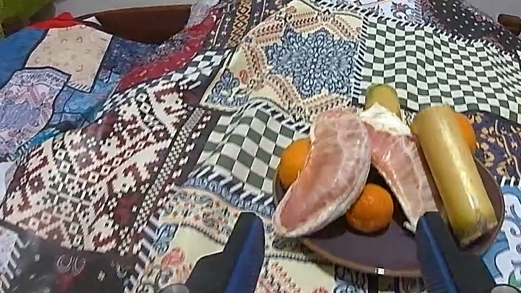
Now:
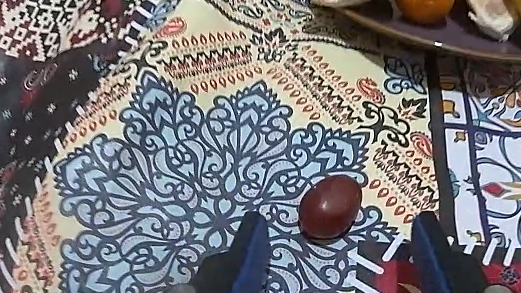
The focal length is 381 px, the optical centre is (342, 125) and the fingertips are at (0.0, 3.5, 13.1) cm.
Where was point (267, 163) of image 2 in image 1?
out of view
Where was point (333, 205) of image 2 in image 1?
out of view
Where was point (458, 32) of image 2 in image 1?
[397, 234]
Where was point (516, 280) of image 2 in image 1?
out of view
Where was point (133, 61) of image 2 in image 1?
[149, 284]
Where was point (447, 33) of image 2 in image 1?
[388, 237]
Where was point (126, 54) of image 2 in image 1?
[142, 272]
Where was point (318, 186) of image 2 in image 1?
out of view
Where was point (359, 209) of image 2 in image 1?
out of view
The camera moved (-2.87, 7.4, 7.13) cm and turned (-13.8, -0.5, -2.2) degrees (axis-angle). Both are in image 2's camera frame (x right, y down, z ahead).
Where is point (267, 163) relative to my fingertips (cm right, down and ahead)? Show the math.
In image 1: out of view, so can't triangulate
Estimated depth ≈ 15.4 cm
Right of the camera = (x - centre x) * depth / focal length = (267 - 342) * 15.4 / 381 = -3.0 cm
Down from the camera = (y - centre y) * depth / focal length = (163 - 125) * 15.4 / 381 = 1.5 cm
Offset = (right, down, depth) - fingertips = (-3.0, 1.5, 15.4) - (0.0, 3.5, 13.1) = (-3.0, -2.0, 2.3) cm
Would closing now pinch that exact spot? no
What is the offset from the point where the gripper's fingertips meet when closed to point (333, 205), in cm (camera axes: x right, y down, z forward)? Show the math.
In image 1: out of view, so can't triangulate
Estimated depth ≈ 13.2 cm
Right of the camera = (x - centre x) * depth / focal length = (333 - 342) * 13.2 / 381 = -0.3 cm
Down from the camera = (y - centre y) * depth / focal length = (205 - 125) * 13.2 / 381 = 2.8 cm
Offset = (right, down, depth) - fingertips = (-0.3, 2.8, 13.2) - (0.0, 3.5, 13.1) = (-0.3, -0.7, 0.1) cm
Would closing now pinch that exact spot? yes
